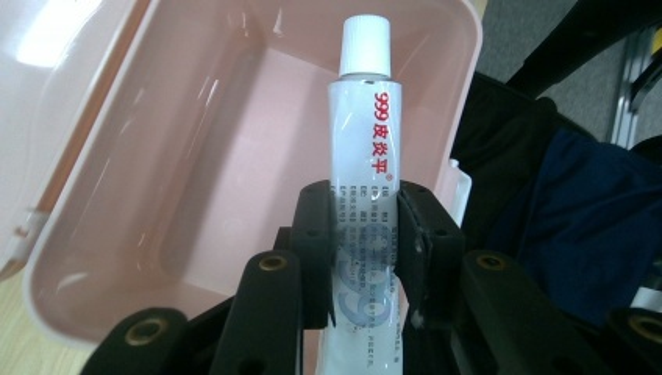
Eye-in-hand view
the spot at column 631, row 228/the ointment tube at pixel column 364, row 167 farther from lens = spot at column 631, row 228
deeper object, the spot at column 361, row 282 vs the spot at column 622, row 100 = spot at column 622, row 100
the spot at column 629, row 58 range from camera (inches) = 44.8
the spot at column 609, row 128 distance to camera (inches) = 43.7
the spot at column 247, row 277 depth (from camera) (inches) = 2.6
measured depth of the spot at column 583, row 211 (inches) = 13.1
